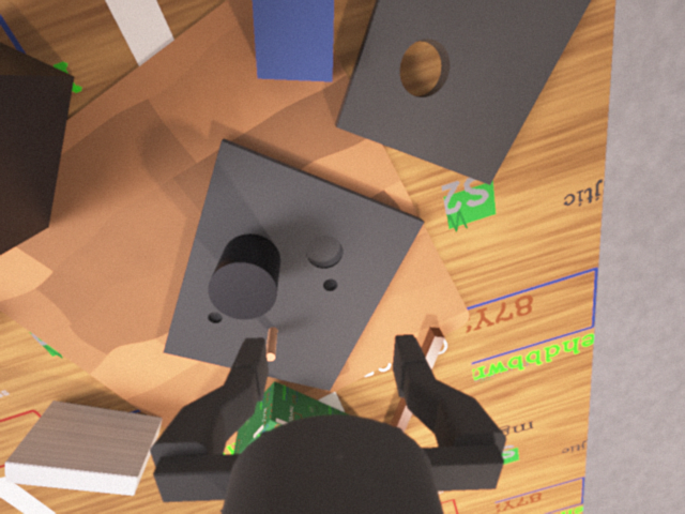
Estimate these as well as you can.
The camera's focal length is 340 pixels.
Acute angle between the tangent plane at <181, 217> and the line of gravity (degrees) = 90 deg
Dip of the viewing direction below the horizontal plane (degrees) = 62 deg
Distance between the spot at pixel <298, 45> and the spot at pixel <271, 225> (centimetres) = 12.0cm
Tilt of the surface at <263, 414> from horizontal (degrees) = 90 deg
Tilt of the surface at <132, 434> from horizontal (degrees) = 90 deg
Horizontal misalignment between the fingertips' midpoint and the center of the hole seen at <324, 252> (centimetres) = 1.6cm
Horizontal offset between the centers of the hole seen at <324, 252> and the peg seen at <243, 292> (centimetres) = 5.7cm
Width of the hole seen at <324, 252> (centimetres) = 2.9cm
